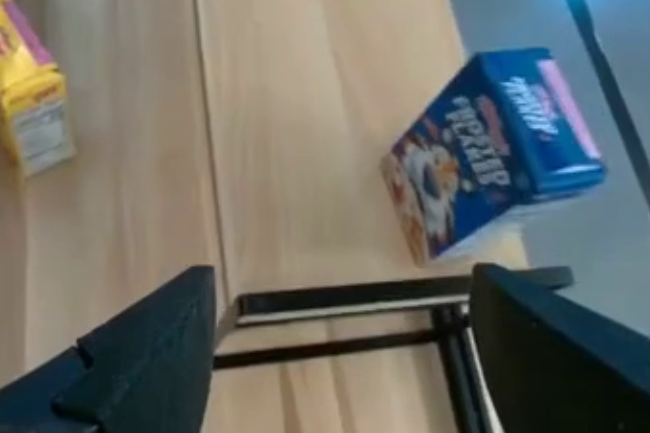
How wide is the blue cereal box at x=495, y=156 from the gripper's point of view?
around 3.1 in

At what distance from the camera does the yellow cereal box at x=14, y=68 appear?
around 15.0 in

Estimate how far from the lens the blue cereal box at x=495, y=156 is.
around 11.7 in

